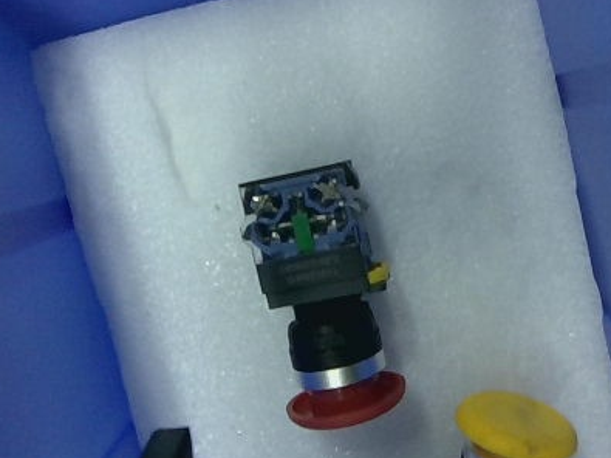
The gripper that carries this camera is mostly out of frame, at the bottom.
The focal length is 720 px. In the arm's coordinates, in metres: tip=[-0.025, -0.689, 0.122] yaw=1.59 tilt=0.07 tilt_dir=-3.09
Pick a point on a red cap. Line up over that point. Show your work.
Red cap: at (358, 403)
Spot straight below the gripper: (389, 339)
Offset right in the picture ≈ -0.011 m
Offset up in the picture ≈ -0.011 m
Picture right, in the arm's axes = (cos(yaw), sin(yaw)) = (cos(1.59), sin(1.59)) = (-0.019, 1.000)
Picture up, in the arm's axes = (-sin(yaw), cos(yaw)) = (-1.000, -0.019)
Move = offset right × picture right + offset up × picture up = -0.011 × (-0.019, 1.000) + (-0.011) × (-1.000, -0.019) = (0.011, -0.011) m
New position = tip + move = (-0.025, -0.689) + (0.011, -0.011) = (-0.014, -0.700) m
Distance to move = √(0.011² + (-0.011)²) = 0.016 m
Lined up before the move (within 0.02 m)? 0.016 < 0.02, so yes
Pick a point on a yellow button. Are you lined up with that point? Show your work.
Yellow button: at (517, 429)
Spot straight below the gripper: (389, 339)
Offset right in the picture ≈ 0.039 m
Offset up in the picture ≈ -0.023 m
Picture right, in the arm's axes = (cos(yaw), sin(yaw)) = (cos(1.59), sin(1.59)) = (-0.019, 1.000)
Picture up, in the arm's axes = (-sin(yaw), cos(yaw)) = (-1.000, -0.019)
Move = offset right × picture right + offset up × picture up = 0.039 × (-0.019, 1.000) + (-0.023) × (-1.000, -0.019) = (0.022, 0.039) m
New position = tip + move = (-0.025, -0.689) + (0.022, 0.039) = (-0.003, -0.650) m
Distance to move = √(0.022² + 0.039²) = 0.045 m
Lined up (within 0.02 m)? 0.045 ≥ 0.02, so no
